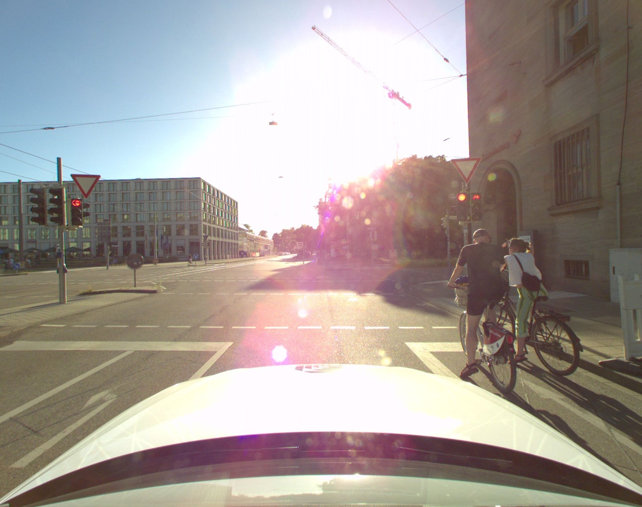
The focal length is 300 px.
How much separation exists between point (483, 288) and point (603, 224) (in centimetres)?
702

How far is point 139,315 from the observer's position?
7465mm

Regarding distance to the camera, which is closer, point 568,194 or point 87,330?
point 87,330

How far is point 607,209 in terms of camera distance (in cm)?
782

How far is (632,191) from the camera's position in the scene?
23.6 feet

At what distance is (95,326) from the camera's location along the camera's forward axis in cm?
642

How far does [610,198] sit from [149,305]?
12949 mm

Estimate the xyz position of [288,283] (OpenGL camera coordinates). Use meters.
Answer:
(-1.71, -1.51, -15.35)

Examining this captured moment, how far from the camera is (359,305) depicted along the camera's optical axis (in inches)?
346

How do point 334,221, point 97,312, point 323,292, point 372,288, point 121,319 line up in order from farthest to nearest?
point 334,221 → point 372,288 → point 323,292 → point 97,312 → point 121,319

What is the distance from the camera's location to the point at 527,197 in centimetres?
1075

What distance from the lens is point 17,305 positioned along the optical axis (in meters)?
9.35

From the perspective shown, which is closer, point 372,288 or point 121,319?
point 121,319

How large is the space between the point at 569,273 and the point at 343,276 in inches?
460

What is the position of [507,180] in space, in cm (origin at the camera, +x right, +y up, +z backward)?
(853, 328, -1381)

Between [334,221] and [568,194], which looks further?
[334,221]

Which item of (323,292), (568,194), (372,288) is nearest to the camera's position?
(568,194)

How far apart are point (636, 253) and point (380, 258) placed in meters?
40.3

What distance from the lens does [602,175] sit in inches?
311

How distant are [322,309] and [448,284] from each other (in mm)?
4387

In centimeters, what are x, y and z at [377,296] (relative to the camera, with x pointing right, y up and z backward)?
(200, -152, -1071)

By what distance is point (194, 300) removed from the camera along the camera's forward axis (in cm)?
980

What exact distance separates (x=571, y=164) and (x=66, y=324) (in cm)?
1375
